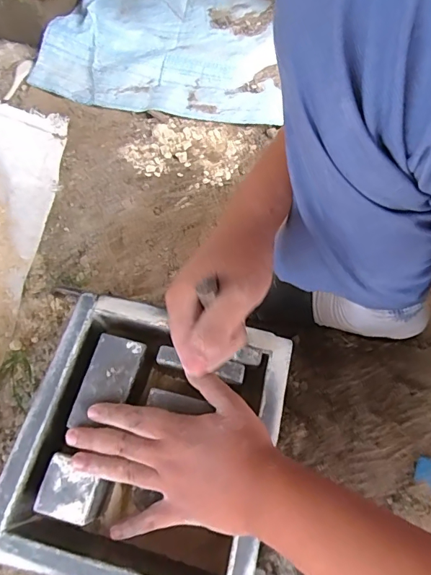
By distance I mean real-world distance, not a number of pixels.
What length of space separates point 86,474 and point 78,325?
0.141 meters

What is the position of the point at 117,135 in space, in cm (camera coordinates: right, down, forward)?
(-17.4, -27.1, 72.0)

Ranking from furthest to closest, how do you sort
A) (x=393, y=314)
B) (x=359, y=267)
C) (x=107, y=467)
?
1. (x=393, y=314)
2. (x=107, y=467)
3. (x=359, y=267)

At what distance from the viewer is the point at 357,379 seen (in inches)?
22.02

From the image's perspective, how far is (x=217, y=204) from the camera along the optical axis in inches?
25.99

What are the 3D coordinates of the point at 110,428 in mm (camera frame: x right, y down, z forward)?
(-98, 129, 432)

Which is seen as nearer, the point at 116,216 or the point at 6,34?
the point at 116,216

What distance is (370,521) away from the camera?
11.95 inches

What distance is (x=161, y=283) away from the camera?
0.620 m

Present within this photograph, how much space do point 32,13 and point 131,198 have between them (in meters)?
0.399

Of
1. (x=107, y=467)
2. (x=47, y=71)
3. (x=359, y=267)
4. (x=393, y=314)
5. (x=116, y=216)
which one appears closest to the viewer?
(x=359, y=267)

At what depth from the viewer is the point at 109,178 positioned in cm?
68.8

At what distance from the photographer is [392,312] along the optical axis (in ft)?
1.502

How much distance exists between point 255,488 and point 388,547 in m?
0.112

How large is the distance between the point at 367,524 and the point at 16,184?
616 millimetres

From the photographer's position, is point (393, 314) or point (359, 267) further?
point (393, 314)

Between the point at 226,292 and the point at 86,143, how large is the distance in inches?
21.34

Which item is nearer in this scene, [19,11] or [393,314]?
[393,314]

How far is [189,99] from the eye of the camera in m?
0.741

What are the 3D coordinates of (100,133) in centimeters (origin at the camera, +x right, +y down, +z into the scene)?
(-20.4, -27.6, 72.6)

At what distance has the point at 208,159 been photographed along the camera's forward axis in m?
0.700

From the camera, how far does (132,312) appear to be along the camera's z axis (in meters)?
0.481

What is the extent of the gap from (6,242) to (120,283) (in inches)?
7.05
